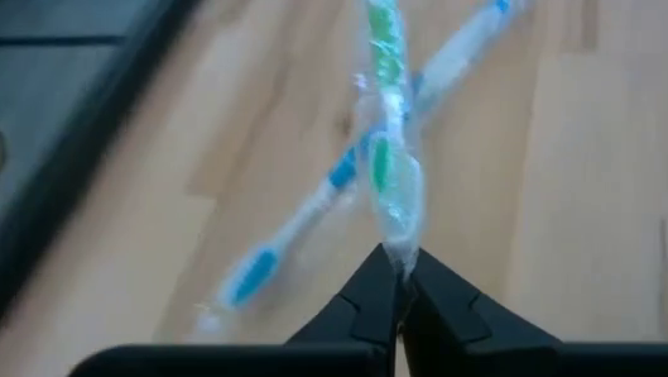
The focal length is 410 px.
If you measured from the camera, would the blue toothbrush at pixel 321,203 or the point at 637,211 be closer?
It looks like the point at 637,211 is nearer.
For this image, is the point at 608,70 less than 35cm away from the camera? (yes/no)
Yes
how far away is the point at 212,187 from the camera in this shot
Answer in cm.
The point at 212,187 sits about 20.5cm away.
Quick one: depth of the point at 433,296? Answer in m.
It's 0.073m away.
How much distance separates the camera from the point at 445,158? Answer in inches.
The depth is 6.4in.
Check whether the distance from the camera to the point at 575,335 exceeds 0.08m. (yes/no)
Yes
